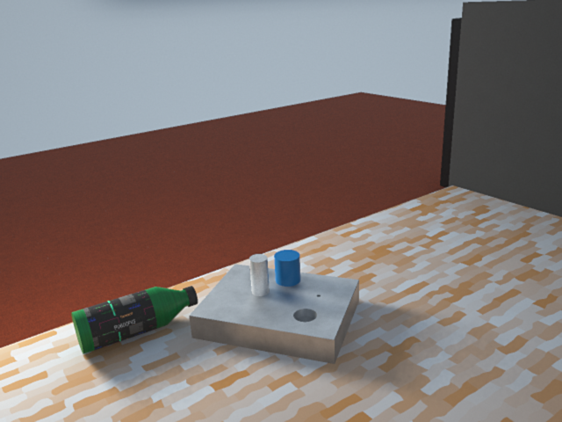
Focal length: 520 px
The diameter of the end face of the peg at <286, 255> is 39mm.
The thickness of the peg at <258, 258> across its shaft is 27mm.
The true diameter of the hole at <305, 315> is 33mm.
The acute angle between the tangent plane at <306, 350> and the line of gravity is 0°.
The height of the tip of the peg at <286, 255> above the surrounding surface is 43mm.
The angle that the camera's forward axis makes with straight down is 68°.
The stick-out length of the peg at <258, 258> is 57mm.
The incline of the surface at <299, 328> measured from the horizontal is 1°.
